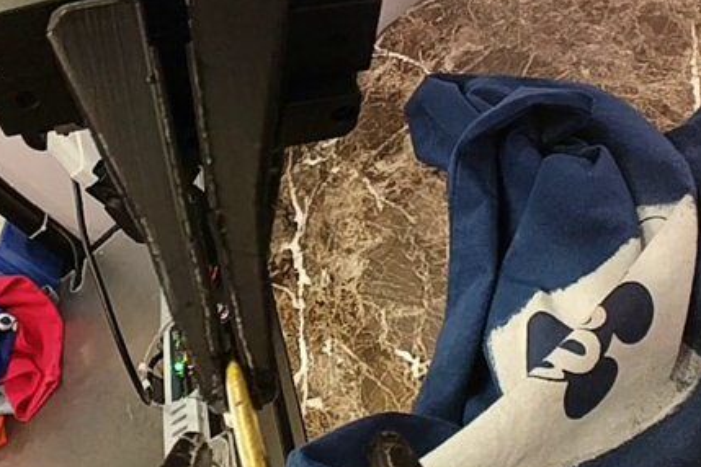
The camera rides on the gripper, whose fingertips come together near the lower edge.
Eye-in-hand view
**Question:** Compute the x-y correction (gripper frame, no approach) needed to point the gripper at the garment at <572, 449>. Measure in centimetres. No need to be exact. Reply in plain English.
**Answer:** The in-plane displacement from the gripper axis to the garment at <572, 449> amounts to 11 cm to the right and 9 cm down.

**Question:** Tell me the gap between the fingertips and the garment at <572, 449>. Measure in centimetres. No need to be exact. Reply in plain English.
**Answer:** The garment at <572, 449> is located 15 cm from the end effector's fingertips.

